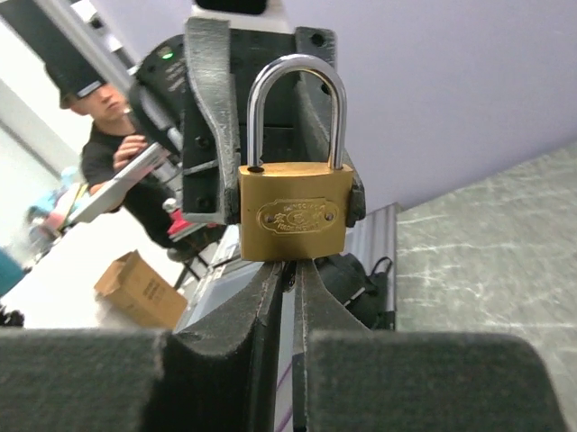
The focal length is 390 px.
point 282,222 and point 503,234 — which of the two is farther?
point 503,234

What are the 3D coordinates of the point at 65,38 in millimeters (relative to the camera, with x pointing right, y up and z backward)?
(-467, 373, -832)

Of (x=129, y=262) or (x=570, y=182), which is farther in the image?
(x=129, y=262)

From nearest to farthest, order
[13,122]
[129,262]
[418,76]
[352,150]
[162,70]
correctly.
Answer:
[162,70]
[418,76]
[352,150]
[129,262]
[13,122]

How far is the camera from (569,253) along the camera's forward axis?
47.1 centimetres

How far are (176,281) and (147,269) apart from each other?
519mm

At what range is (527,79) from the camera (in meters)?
0.597

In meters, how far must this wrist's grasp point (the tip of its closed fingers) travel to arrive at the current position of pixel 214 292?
0.883

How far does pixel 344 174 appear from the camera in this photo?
12.5cm

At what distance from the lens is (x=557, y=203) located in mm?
540

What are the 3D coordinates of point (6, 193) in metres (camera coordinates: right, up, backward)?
(-2.021, 0.159, -2.872)

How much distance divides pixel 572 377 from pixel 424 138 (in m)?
0.438

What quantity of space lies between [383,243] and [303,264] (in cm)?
61.4

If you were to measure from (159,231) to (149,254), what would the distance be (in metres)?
1.789

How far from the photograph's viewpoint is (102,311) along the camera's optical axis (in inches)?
105.70

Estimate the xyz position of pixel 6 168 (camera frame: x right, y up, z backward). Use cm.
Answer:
(-207.0, 34.8, -294.1)

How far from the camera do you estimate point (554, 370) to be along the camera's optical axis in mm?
384

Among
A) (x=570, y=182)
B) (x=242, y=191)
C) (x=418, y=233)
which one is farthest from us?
(x=418, y=233)

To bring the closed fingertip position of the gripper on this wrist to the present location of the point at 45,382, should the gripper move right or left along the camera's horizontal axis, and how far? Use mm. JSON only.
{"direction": "left", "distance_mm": 20}

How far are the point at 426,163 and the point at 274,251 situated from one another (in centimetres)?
65.4

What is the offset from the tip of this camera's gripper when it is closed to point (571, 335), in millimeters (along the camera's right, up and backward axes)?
(299, -109, -249)

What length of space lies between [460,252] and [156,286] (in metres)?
2.610

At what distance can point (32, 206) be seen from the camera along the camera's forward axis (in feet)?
9.763

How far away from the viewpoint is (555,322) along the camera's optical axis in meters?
0.418

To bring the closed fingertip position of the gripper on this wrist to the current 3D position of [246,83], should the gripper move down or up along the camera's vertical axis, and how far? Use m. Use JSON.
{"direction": "up", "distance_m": 0.087}

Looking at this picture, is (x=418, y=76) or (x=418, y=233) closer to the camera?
(x=418, y=76)

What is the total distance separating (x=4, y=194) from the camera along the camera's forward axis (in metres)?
2.861
